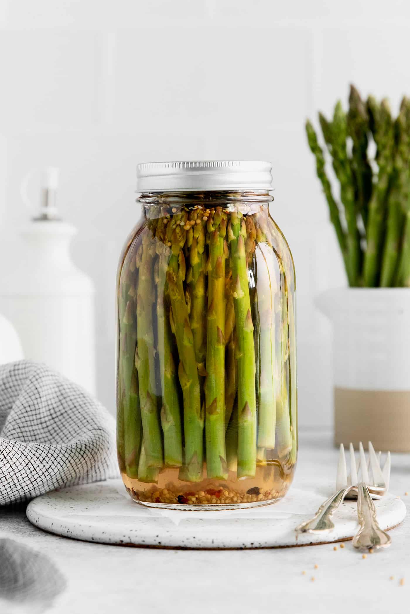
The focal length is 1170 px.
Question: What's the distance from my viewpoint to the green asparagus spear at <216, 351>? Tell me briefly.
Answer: Close to 0.593 metres.

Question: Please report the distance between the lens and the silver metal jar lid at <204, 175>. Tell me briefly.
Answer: Roughly 0.596 metres.

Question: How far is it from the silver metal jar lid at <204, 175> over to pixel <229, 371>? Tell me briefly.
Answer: About 0.100 metres apart.

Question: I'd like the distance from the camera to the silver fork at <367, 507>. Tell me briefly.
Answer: Close to 0.594 metres.

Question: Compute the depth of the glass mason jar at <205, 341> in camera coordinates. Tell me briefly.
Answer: Approximately 0.595 metres.

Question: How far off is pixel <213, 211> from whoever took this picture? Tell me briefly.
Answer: Around 0.602 metres.

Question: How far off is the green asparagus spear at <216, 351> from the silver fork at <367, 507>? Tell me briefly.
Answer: Around 0.110 metres.

